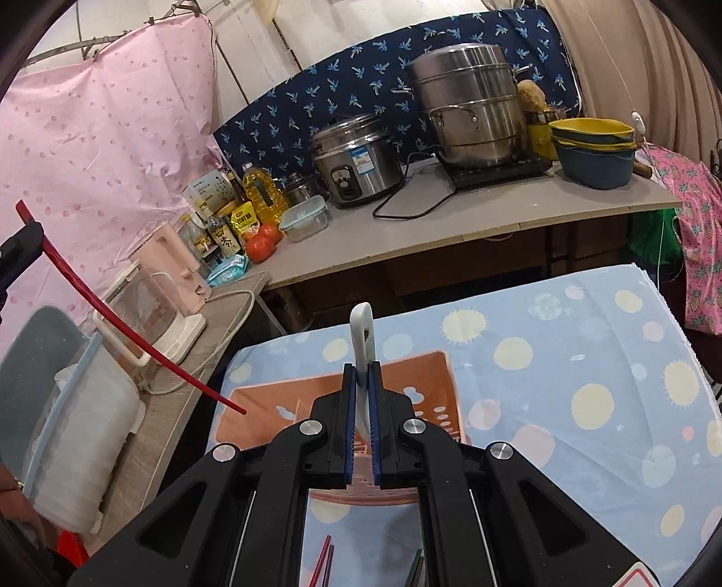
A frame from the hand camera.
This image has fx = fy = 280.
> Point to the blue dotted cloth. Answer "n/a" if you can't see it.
<564, 361>
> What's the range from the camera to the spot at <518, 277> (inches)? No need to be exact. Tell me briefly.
The depth is 27 inches.
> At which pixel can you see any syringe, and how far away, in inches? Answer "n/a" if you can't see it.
n/a
